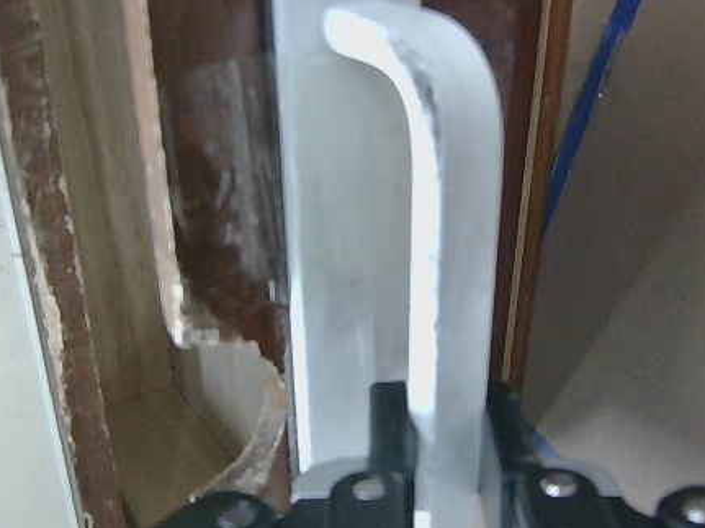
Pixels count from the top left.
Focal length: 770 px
Q: How far into the scene is the white handle at pixel (434, 219), counting from the camera? Use cm. Round it.
A: 12 centimeters.
Q: Looking at this photo, would you say point (54, 329) is nearer to the camera than point (458, 319)? Write 1 for yes and 0 for no.
A: 0
Q: Guess how far point (506, 195) is from the lens. Use cm. Round it.
A: 31 centimeters.
